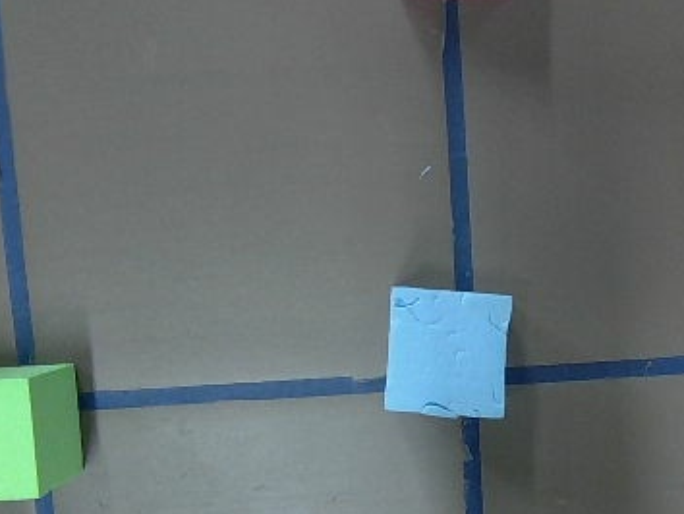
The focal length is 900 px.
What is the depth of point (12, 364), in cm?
49.0
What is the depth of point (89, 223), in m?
0.482
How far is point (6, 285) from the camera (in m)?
0.485
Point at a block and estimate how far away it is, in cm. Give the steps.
Position in the image: (447, 335)
Opposite edges: (442, 416), (452, 293)
Apparent size = sqrt((452 - 442)^2 + (416 - 293)^2) = 123 px
Actual size ≈ 6.0 cm
Depth = focal length * actual size / apparent size = 900 * 6.0 / 123 = 43.9 cm
